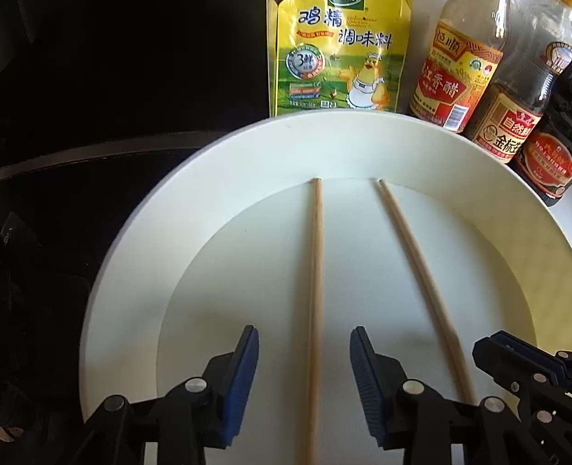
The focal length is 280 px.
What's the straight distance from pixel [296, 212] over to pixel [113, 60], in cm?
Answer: 21.8 cm
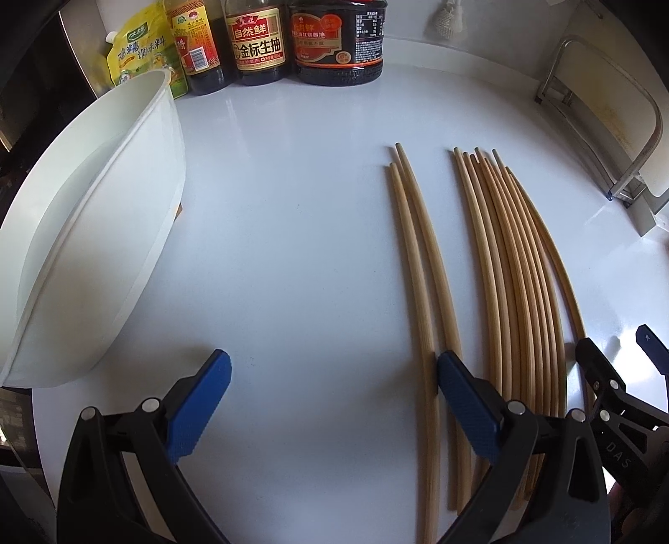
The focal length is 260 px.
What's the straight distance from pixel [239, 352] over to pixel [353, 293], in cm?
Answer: 6.5 cm
